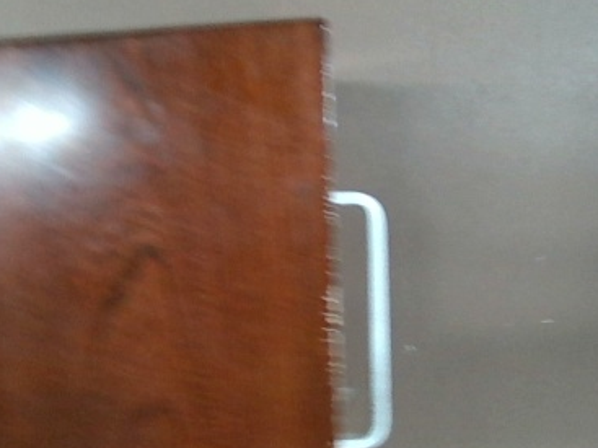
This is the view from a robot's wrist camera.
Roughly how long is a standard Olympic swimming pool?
50 metres
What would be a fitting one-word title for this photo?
Handle
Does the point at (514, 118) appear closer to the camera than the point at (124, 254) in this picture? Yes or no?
No
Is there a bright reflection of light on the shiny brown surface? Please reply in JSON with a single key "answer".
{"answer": "yes"}
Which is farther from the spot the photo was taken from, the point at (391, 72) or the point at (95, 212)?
point at (391, 72)
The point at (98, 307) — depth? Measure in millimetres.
335
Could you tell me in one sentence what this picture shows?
A slightly blurry view of a glossy reddish-brown wooden panel with a worn edge and a pale metallic-looking handle sticking out beside it, against a plain greyish background.
